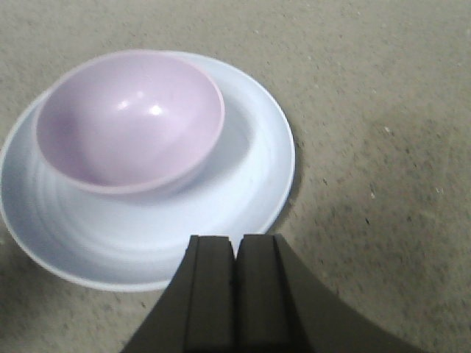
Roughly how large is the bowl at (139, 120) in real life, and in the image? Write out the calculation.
Actual size ~ 12.9 cm
Opposite edges: (33, 134), (223, 109)
Size in pixels = sqrt((223 - 33)**2 + (134 - 109)**2) = 192 px
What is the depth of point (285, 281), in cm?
8.8
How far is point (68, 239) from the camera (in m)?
0.259
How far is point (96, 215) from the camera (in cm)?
27.3
